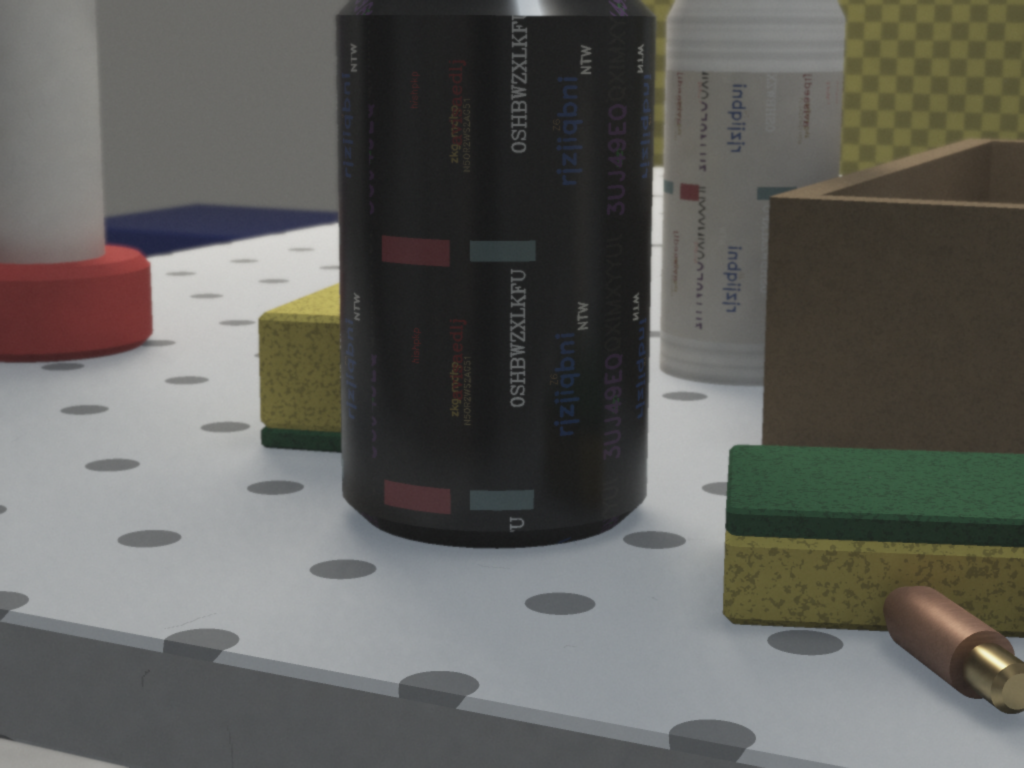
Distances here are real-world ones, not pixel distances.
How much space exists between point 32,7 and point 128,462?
8.67 inches

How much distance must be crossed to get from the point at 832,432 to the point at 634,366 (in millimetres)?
109

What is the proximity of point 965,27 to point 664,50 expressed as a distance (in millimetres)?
257

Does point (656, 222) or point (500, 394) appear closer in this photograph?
point (500, 394)

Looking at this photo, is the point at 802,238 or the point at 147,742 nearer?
the point at 147,742

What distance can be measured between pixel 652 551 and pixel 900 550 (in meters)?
0.08

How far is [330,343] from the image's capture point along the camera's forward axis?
522mm

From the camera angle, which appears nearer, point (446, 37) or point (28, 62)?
point (446, 37)

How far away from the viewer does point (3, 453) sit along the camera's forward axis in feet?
1.73

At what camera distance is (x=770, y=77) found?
60.7 centimetres

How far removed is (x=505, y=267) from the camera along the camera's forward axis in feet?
1.36

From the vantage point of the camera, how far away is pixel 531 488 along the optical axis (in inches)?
16.75

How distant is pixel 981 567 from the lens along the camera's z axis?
368 millimetres

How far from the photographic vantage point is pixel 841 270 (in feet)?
1.69

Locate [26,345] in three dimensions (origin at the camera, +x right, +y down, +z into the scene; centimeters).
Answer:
(-17.8, -1.4, 66.0)

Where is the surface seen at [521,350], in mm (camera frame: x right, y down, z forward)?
(2, -8, 418)

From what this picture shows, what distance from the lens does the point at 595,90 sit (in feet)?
1.36
